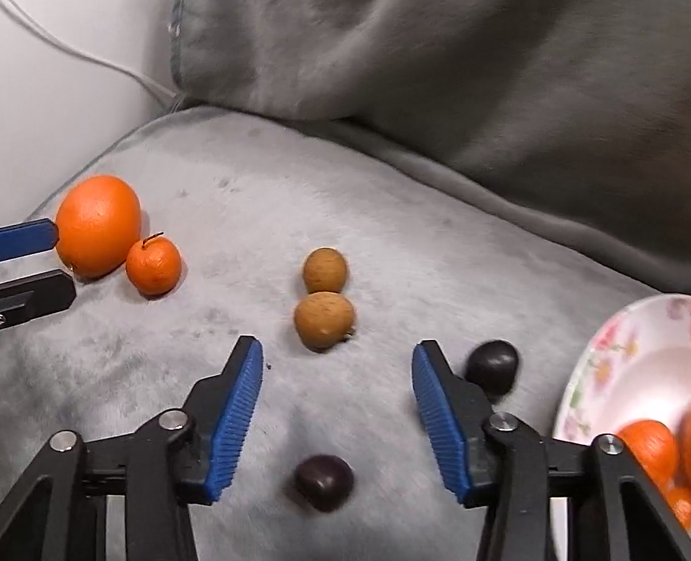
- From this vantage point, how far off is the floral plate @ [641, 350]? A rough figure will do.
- ~6 in
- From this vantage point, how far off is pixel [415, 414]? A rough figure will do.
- ~6 in
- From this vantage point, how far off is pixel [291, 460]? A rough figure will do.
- ~6 in
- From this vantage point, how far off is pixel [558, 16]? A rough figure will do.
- ~5 in
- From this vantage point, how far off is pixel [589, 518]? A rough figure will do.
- ~2 in
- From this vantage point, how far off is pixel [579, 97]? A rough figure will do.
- ~6 in
